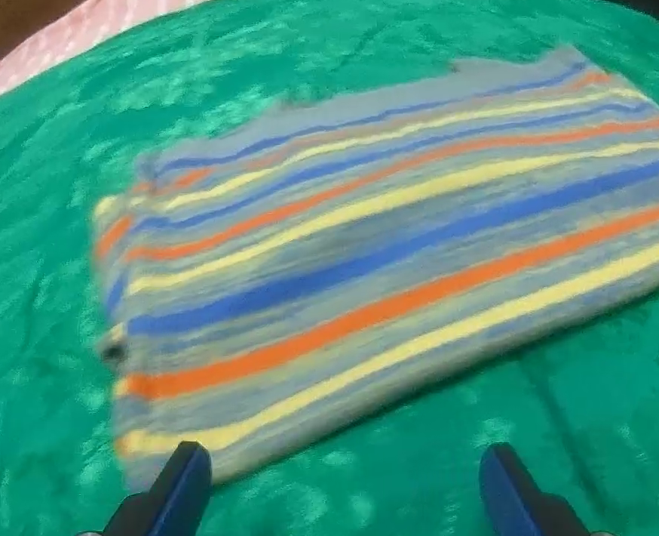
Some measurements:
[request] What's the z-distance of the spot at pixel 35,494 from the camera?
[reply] 0.158 metres
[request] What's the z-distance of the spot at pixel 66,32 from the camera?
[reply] 1.309 metres
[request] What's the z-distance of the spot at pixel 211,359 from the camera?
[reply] 0.184 metres
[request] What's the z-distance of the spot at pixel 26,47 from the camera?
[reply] 1.348 metres
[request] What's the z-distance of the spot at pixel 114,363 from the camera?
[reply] 0.200 metres
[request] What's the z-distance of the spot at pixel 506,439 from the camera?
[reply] 0.144 metres
